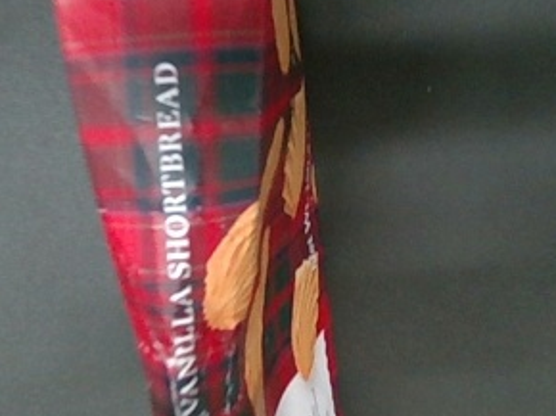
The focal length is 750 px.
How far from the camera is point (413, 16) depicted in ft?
0.77

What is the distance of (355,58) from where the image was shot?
0.24 metres

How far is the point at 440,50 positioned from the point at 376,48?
2.0cm

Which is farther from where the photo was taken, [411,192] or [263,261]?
[411,192]

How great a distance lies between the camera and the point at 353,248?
253 mm

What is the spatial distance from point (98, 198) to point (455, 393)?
174 millimetres

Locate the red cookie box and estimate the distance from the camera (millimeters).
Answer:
[188, 146], 131 millimeters

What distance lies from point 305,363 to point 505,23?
12.3cm

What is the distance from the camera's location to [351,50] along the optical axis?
237mm

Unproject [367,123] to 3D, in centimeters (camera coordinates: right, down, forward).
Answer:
(2.9, -2.8, 24.3)

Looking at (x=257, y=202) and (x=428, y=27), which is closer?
(x=257, y=202)

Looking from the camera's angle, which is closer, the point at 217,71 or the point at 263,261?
the point at 217,71

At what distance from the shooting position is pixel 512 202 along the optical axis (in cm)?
24.9

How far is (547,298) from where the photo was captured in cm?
25.7

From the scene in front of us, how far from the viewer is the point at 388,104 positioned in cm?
24.1

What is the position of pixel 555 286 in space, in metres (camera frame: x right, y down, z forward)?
(0.095, 0.027, 0.256)

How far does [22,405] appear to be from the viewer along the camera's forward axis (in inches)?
10.59

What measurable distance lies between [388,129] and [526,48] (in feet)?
0.17
